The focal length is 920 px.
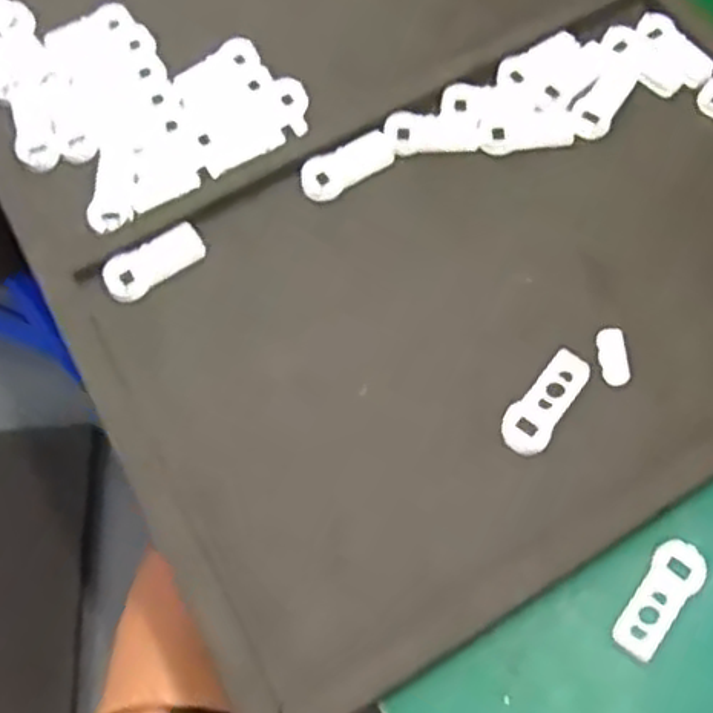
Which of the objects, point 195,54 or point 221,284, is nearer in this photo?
point 221,284

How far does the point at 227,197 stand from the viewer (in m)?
0.53

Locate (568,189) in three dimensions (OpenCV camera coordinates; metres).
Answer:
(0.124, -0.098, 0.520)

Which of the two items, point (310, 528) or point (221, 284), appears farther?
point (221, 284)

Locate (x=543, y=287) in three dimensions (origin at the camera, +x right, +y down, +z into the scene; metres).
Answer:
(0.103, -0.038, 0.494)

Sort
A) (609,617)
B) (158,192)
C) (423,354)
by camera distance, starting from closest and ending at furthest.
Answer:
(609,617), (423,354), (158,192)

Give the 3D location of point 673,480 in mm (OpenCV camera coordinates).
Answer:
(152, 59, 436)

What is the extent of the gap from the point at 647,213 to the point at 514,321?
0.10m

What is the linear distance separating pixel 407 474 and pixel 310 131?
0.707ft

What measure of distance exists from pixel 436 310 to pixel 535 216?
0.275 ft

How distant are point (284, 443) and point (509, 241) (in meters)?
0.17

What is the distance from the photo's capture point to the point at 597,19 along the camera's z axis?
551 millimetres

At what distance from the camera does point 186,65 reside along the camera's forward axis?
0.57 m

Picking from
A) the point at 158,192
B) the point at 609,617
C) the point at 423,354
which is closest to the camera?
the point at 609,617

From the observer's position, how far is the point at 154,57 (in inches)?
22.61

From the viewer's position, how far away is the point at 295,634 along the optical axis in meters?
0.43

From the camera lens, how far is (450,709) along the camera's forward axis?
0.43 metres

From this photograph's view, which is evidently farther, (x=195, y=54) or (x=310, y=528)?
(x=195, y=54)

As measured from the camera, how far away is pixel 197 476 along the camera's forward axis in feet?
1.51

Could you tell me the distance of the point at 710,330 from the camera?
0.47 meters

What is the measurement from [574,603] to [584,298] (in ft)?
0.51

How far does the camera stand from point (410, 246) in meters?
0.51

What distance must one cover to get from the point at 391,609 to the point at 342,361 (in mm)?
127
